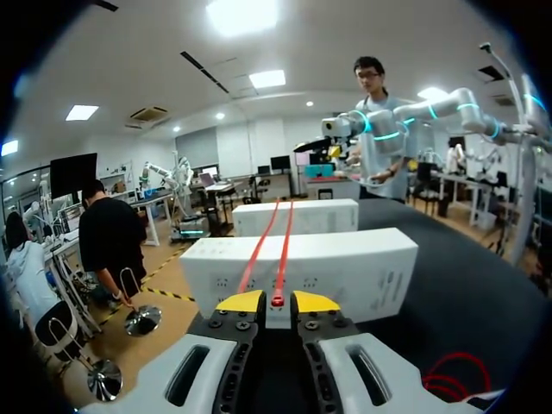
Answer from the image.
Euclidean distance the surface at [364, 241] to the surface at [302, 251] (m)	0.07
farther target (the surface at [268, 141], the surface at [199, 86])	surface at [268, 141]
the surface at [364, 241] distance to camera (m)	0.19
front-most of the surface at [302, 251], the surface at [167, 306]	surface at [302, 251]
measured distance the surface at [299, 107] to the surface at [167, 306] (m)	4.85
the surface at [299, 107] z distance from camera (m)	4.16
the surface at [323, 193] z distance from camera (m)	1.86
